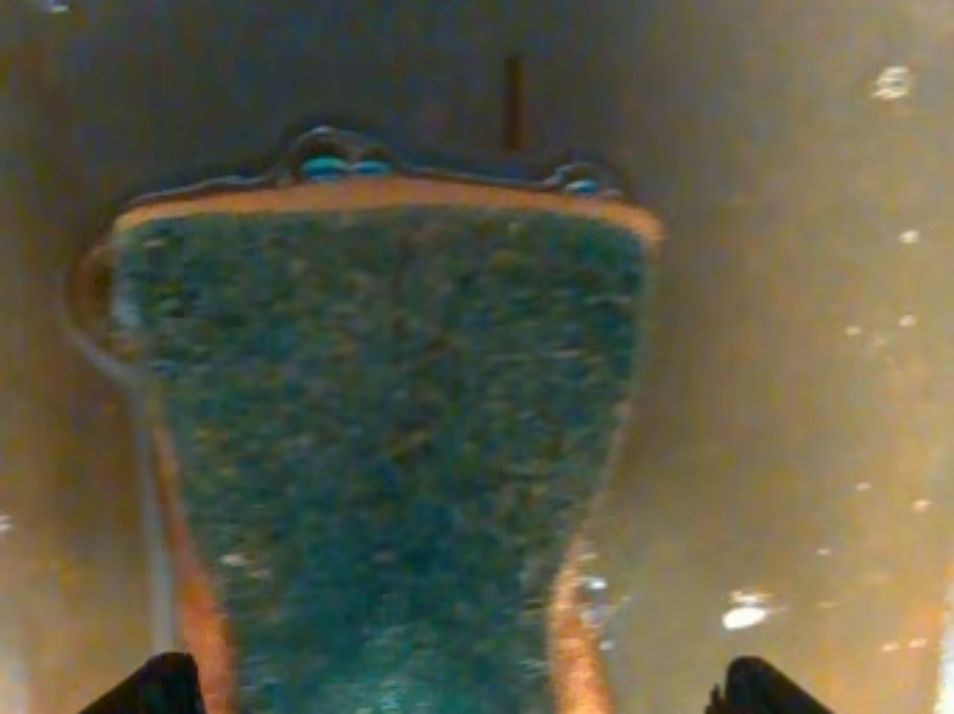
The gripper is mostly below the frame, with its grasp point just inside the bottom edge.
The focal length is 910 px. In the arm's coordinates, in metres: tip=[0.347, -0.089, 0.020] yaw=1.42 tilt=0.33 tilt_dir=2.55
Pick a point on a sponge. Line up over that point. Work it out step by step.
Sponge: at (380, 322)
Where the gripper would land: (449, 701)
Error right in the image ≈ -0.007 m
Error up in the image ≈ 0.040 m
Image right, in the arm's axes = (cos(yaw), sin(yaw)) = (cos(1.42), sin(1.42)) = (0.150, 0.989)
Image up, in the arm's axes = (-sin(yaw), cos(yaw)) = (-0.989, 0.150)
Move = error right × image right + error up × image up = -0.007 × (0.150, 0.989) + 0.040 × (-0.989, 0.150) = (-0.041, -0.001) m
New position = tip + move = (0.347, -0.089) + (-0.041, -0.001) = (0.306, -0.090) m
Length of the move = √((-0.041)² + (-0.001)²) = 0.041 m
Lined up to begin with (within 0.02 m)? 0.041 ≥ 0.02, so no
